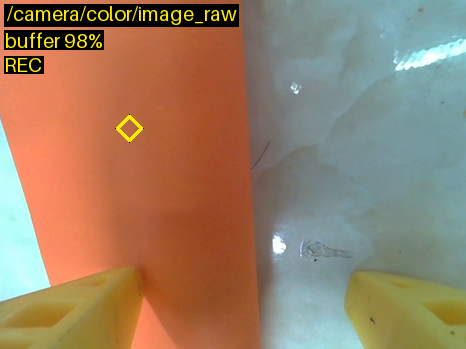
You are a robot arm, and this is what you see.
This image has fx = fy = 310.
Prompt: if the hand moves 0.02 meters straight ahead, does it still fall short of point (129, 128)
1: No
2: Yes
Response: 1

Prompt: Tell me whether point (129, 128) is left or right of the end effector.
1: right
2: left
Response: 2

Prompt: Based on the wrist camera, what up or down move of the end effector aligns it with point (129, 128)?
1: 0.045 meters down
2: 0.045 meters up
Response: 2

